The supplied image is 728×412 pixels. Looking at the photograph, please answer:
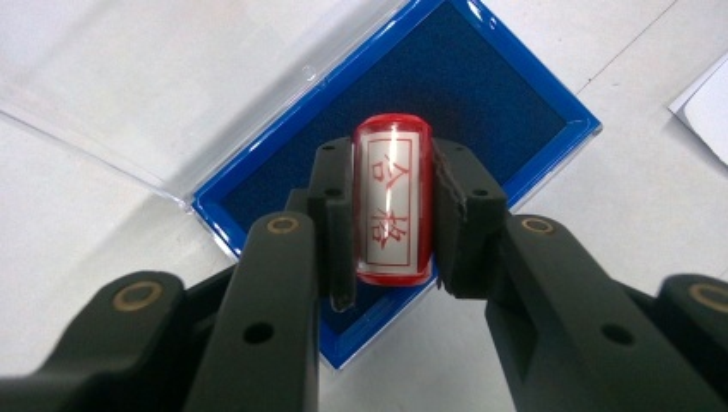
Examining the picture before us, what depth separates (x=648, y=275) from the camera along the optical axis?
14.8 cm

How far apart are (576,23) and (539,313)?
145mm

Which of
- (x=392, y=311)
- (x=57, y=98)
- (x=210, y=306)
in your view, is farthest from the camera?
(x=57, y=98)

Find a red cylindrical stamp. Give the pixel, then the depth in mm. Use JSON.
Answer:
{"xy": [392, 201], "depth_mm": 102}

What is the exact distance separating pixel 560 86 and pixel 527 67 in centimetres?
1.4

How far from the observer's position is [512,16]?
155 millimetres

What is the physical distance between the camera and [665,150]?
151mm

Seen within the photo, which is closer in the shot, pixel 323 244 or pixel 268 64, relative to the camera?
pixel 323 244

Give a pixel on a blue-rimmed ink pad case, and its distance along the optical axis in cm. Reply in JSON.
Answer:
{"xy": [481, 103], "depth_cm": 13.9}

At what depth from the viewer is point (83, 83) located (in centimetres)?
15.5

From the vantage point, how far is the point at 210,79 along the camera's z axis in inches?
6.10

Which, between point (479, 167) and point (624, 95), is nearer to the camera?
point (479, 167)

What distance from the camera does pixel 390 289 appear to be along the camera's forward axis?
0.134 m

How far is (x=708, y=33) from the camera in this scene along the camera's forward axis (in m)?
0.153

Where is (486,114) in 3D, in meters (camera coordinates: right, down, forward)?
(0.046, -0.034, 0.139)

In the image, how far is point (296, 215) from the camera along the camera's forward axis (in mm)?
84

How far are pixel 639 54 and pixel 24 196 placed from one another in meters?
0.261

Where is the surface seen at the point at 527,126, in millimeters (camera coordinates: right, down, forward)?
(61, -30, 138)

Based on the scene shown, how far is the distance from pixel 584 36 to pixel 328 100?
0.111 metres
